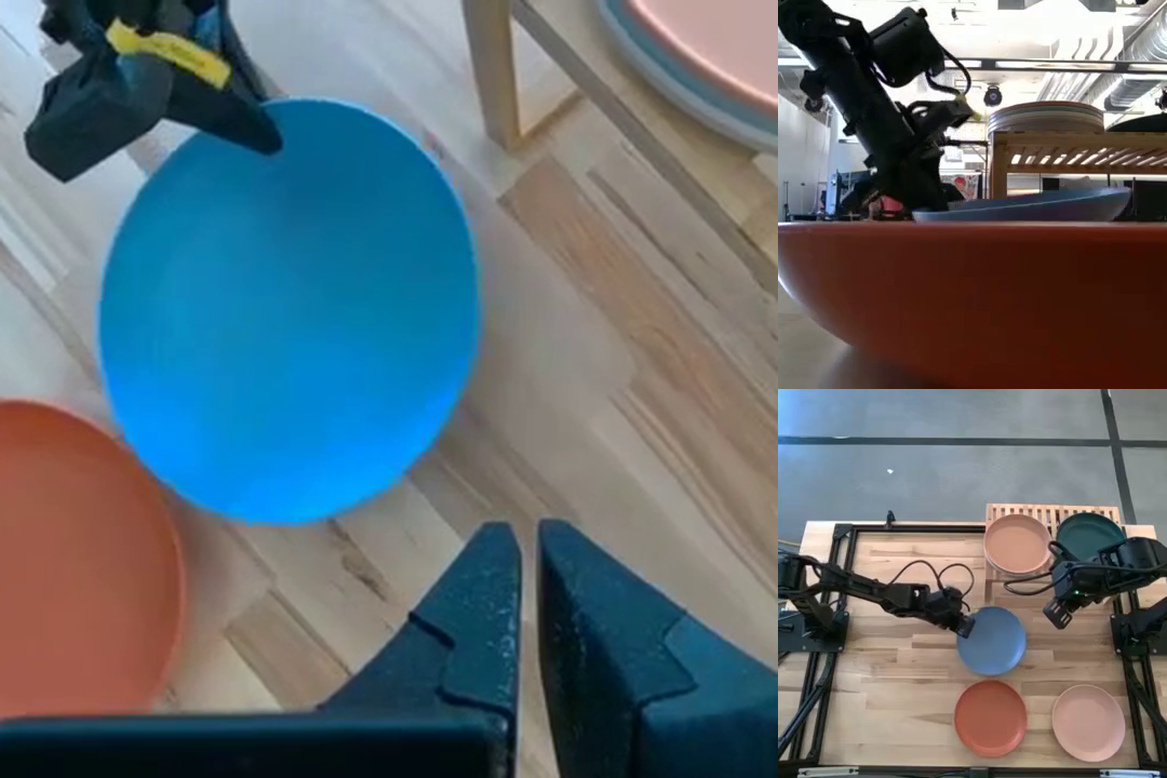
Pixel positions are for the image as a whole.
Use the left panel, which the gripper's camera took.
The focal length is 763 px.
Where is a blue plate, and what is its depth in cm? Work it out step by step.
Position in the image: (294, 306)
Opposite edges: (288, 99), (288, 525)
Size in pixels = 525 - 99 = 426 px
Real size ~ 20.0 cm
Depth = focal length * real size / size in pixels = 763 * 20.0 / 426 = 35.8 cm
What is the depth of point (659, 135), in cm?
23.0
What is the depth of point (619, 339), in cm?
39.6
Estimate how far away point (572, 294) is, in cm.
40.0
